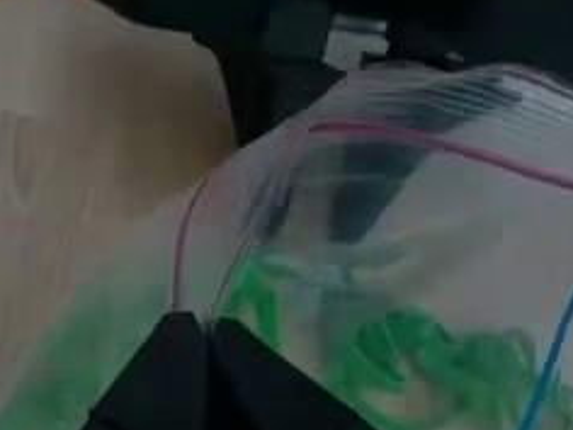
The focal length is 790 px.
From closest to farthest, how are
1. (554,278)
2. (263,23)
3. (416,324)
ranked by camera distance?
(263,23)
(416,324)
(554,278)

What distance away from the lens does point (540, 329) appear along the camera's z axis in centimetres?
35.6

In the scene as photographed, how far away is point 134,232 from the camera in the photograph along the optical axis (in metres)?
0.273

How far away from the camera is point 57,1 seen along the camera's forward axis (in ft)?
0.907

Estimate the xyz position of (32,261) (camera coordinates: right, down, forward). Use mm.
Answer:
(-84, 15, 252)

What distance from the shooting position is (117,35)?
0.940ft

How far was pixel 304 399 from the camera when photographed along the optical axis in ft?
0.258

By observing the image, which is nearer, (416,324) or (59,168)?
(59,168)

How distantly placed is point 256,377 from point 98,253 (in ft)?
0.627

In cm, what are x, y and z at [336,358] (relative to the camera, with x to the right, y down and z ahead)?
(1.7, 5.2, 29.9)

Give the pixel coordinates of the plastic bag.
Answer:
[430,300]

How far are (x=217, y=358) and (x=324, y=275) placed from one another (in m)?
0.219

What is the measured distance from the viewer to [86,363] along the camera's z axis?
0.833 feet

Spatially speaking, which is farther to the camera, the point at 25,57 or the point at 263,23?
the point at 25,57

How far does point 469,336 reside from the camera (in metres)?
0.334

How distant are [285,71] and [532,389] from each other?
0.177 meters

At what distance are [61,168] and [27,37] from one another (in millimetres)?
49

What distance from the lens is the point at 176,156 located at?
0.944 ft
